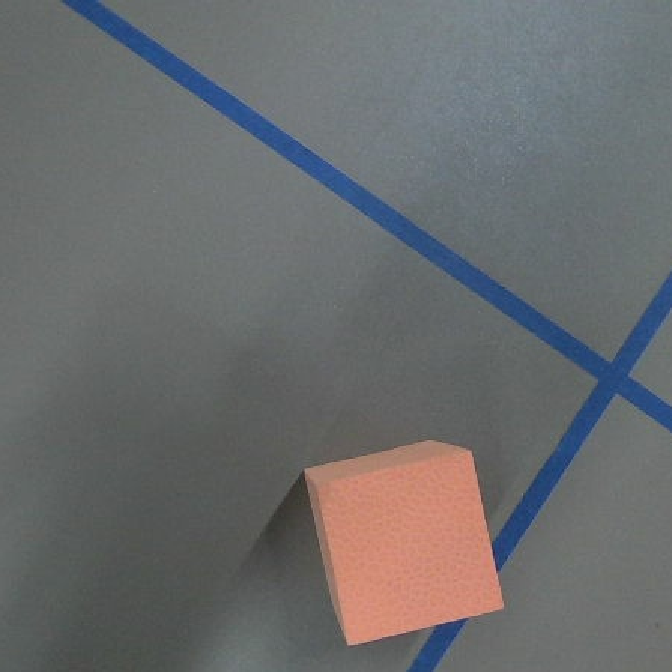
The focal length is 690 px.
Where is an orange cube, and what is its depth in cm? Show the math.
Position in the image: (397, 511)
Endpoints: (324, 557), (485, 522)
Apparent size = sqrt((485 - 324)^2 + (557 - 522)^2) = 165 px
Real size ≈ 6.2 cm
Distance = focal length * real size / apparent size = 690 * 6.2 / 165 = 25.9 cm
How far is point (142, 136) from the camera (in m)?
0.324
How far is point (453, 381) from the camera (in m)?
0.325
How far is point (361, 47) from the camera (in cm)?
33.3
